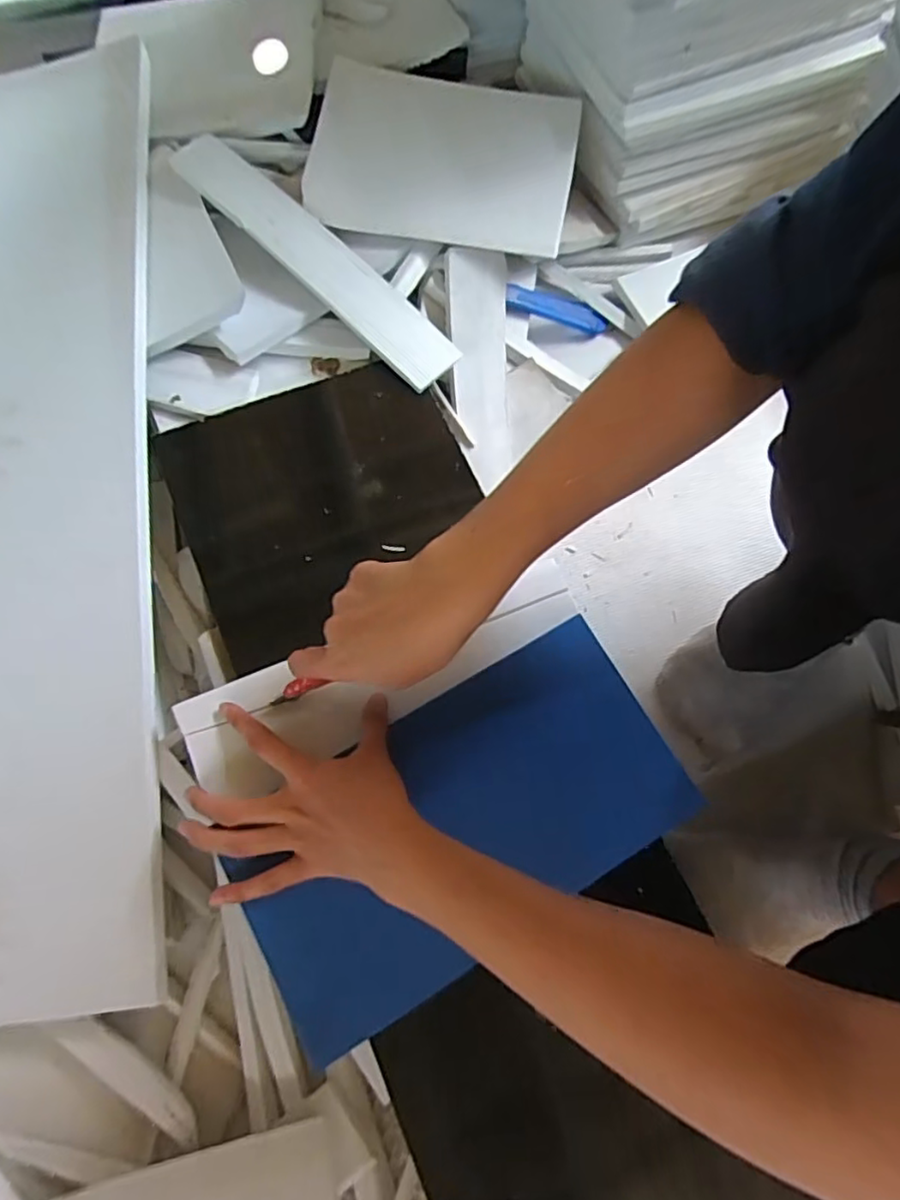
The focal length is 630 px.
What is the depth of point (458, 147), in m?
0.536
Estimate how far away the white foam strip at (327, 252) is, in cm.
52.3
